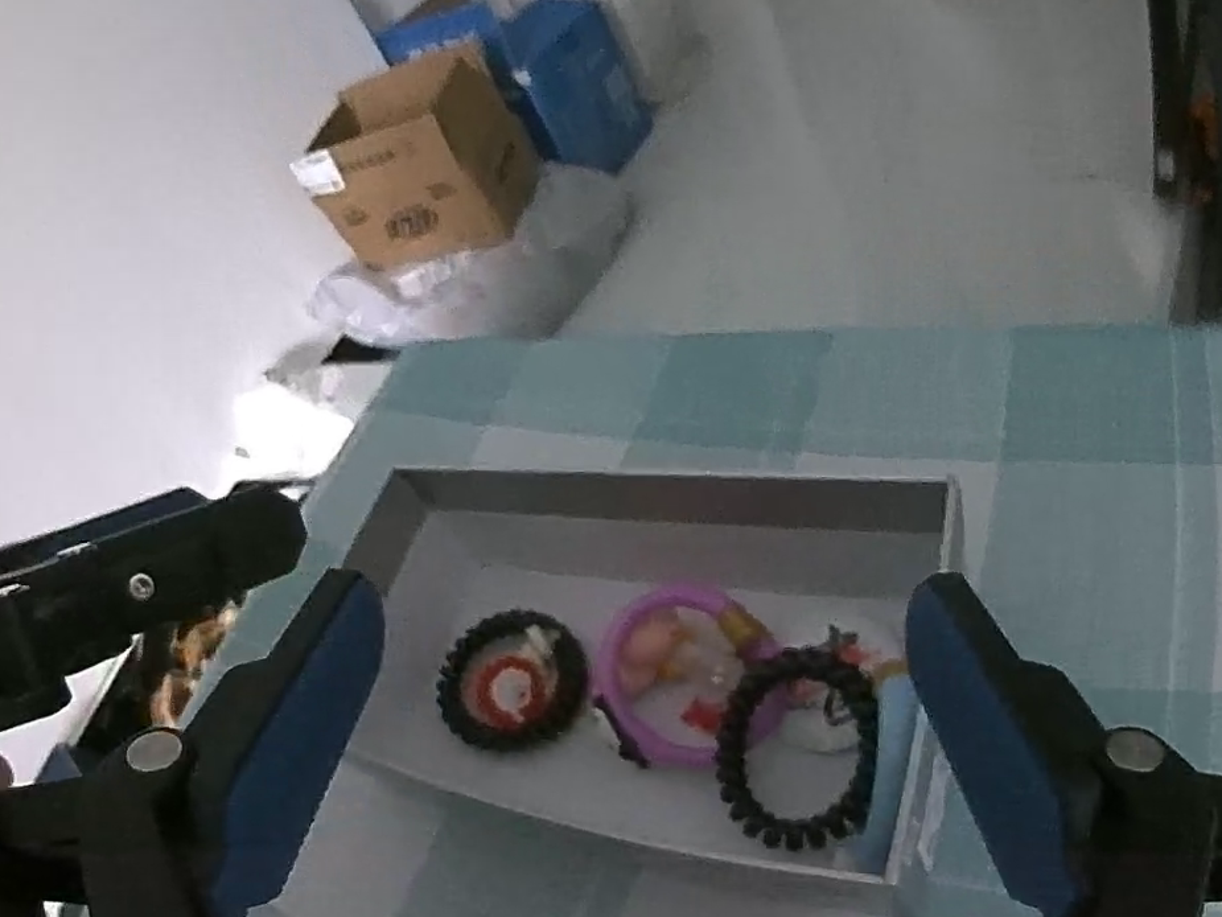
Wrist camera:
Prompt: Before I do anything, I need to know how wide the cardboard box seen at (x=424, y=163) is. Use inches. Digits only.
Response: 11.8

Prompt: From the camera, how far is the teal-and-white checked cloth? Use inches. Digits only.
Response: 8.0

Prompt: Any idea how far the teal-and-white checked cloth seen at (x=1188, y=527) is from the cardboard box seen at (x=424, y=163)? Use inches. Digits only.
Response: 38.0

